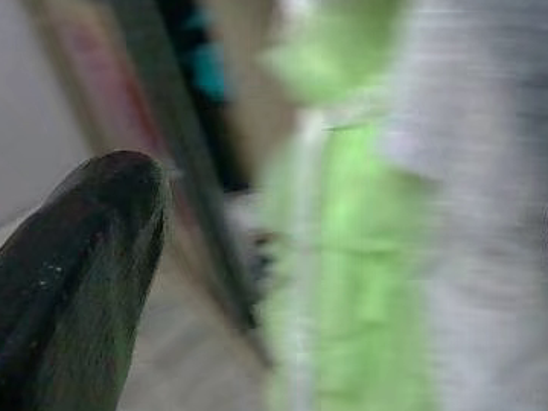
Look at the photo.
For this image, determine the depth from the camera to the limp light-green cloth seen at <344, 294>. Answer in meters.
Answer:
0.657 meters.
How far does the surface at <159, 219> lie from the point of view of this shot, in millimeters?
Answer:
102 millimeters.
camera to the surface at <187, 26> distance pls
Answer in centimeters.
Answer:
86.7 centimeters.
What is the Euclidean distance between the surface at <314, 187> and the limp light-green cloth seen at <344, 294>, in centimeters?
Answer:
11.6 centimeters.
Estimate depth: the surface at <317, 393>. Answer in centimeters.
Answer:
72.8 centimeters.
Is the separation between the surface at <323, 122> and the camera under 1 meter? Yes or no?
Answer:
Yes.
